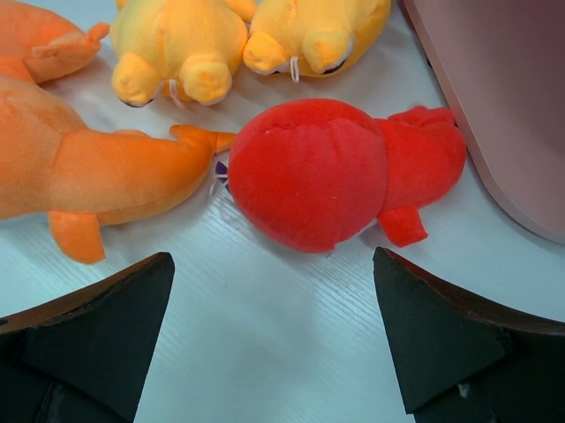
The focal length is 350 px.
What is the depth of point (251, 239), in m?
0.296
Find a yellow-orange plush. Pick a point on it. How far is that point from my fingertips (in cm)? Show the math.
Where the fingertips would meet: at (272, 259), depth ≈ 14.9 cm
Yellow-orange plush: at (177, 48), depth ≈ 25.0 cm
Forward = object depth - fingertip depth = 25.0 - 14.9 = 10.1 cm
Right of the fingertips ≈ -7.2 cm
Down from the fingertips ≈ -13.9 cm
Distance = sqrt(forward^2 + right^2 + down^2) = sqrt(10.1^2 + (-7.2)^2 + (-13.9)^2) = 18.6 cm
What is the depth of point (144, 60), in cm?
25.5
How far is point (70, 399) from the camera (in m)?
0.079
